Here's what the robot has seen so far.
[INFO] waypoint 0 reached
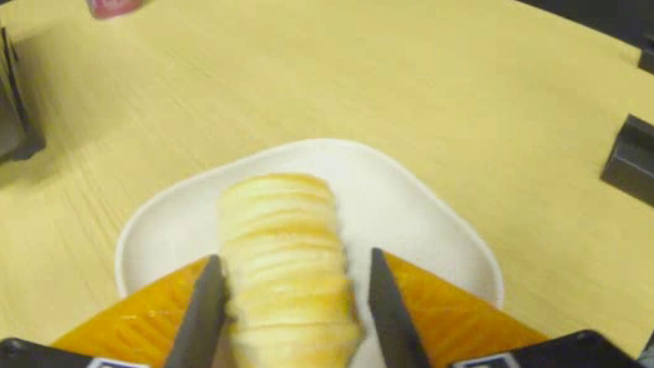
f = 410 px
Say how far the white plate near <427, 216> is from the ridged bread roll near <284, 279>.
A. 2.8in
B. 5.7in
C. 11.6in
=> A
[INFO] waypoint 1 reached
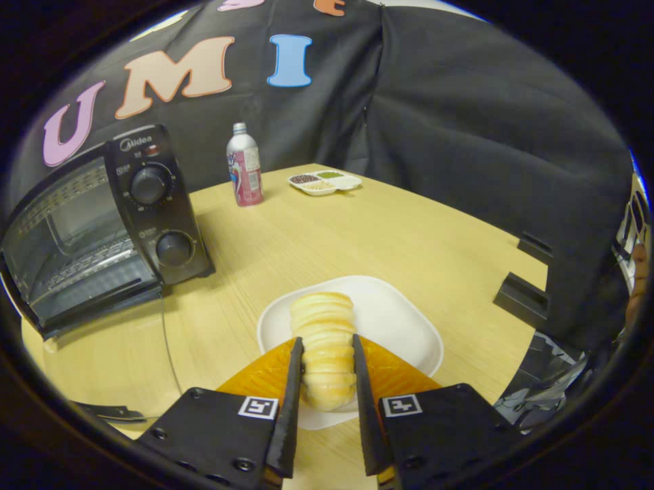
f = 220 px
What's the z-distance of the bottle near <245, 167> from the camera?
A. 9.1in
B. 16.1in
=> B
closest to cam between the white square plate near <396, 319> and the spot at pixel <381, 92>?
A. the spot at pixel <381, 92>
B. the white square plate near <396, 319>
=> B
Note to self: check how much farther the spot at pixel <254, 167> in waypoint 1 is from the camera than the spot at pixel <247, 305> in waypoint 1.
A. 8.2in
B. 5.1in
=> A
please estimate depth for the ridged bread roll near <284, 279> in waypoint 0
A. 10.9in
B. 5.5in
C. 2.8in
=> B
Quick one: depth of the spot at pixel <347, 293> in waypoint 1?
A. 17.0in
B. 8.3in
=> B
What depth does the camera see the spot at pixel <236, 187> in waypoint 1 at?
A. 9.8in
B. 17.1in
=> B
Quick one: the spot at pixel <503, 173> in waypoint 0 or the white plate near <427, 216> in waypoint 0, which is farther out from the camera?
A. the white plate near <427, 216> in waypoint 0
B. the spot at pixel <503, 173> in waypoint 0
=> B
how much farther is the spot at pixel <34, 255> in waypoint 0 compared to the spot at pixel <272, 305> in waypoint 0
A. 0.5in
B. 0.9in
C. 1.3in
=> C
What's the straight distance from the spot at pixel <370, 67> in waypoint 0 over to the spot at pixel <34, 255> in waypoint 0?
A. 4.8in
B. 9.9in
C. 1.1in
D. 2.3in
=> B
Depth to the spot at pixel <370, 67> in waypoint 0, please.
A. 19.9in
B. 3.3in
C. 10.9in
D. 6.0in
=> C
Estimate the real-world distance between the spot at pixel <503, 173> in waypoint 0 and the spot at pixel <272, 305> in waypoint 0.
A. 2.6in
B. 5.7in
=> B
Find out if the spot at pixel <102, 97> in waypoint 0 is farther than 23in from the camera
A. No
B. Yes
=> A
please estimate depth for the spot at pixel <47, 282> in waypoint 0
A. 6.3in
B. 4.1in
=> A
